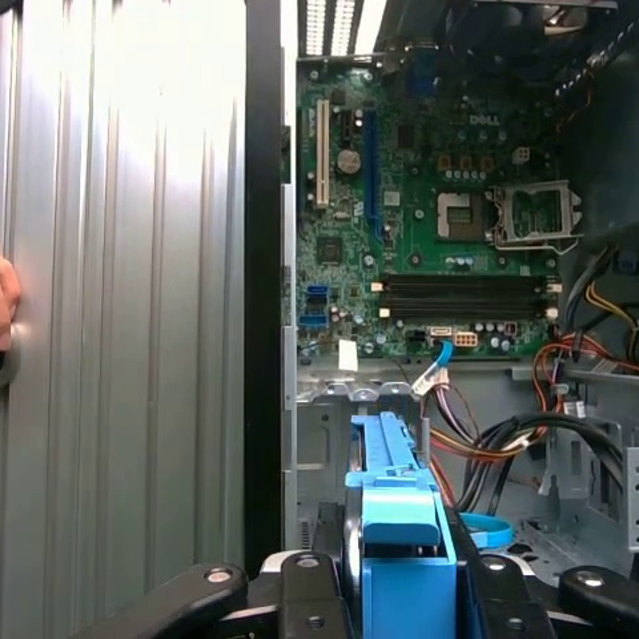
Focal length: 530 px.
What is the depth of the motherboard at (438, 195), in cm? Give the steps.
Physical size: about 22.6 cm
Endpoints: (437, 349), (440, 86)
Apparent size = sqrt((440 - 437)^2 + (349 - 86)^2) = 263 px
Depth = focal length * physical size / apparent size = 530 * 22.6 / 263 = 45.5 cm
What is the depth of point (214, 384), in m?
0.445
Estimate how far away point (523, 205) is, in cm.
45.6
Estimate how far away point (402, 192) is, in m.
0.449
